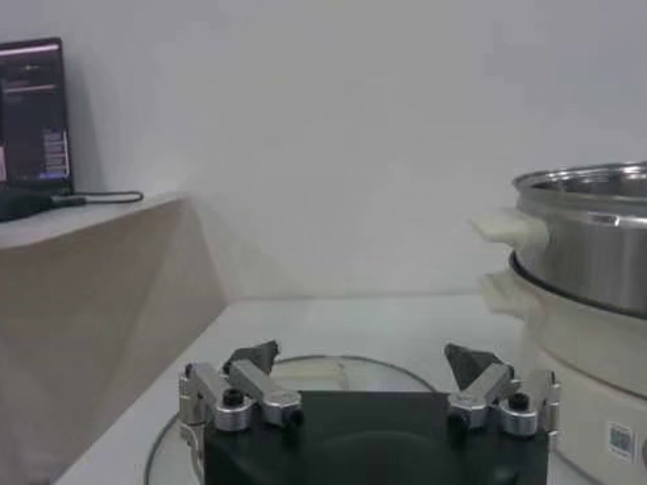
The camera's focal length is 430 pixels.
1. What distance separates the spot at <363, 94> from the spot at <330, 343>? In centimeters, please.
38.2 cm
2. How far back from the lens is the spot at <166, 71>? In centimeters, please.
72.9 cm
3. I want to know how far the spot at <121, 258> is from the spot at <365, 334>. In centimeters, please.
49.3 cm
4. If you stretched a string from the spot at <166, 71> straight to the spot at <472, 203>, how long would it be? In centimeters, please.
54.5 cm
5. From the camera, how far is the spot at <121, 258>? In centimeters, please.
82.3 cm
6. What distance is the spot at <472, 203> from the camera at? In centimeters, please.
68.0 cm
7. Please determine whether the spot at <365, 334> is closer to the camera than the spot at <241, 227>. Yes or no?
yes
